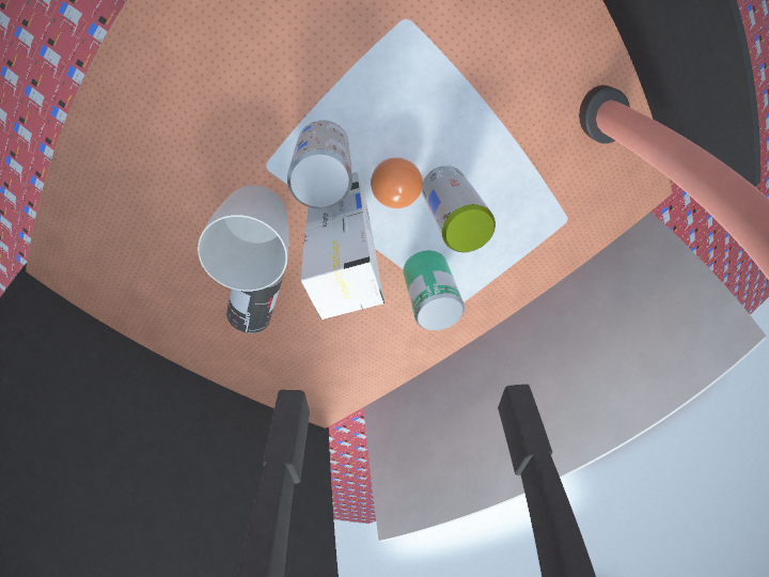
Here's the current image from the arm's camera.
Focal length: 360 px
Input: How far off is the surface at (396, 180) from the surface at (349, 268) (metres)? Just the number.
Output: 0.155
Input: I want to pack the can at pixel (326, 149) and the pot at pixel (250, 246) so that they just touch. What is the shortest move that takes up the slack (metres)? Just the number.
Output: 0.054
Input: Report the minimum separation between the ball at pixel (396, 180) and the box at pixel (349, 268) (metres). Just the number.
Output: 0.013
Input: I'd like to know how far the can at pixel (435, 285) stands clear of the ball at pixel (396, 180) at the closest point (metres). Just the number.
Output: 0.107
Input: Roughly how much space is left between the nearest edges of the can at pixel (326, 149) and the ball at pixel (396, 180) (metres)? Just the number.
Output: 0.037
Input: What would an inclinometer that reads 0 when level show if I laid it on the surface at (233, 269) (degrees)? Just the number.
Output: 86
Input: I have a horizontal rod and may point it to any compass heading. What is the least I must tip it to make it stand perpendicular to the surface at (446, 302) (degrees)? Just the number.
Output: 88
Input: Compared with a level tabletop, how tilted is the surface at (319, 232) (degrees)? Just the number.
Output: 90
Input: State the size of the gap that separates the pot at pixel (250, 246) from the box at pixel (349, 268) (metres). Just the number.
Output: 0.035
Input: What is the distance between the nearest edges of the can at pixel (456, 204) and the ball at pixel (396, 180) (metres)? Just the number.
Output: 0.010
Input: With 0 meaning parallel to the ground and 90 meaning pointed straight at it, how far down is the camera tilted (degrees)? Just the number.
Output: 48
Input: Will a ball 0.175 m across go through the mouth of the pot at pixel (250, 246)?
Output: No.
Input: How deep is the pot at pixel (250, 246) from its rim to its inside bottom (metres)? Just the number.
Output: 0.096
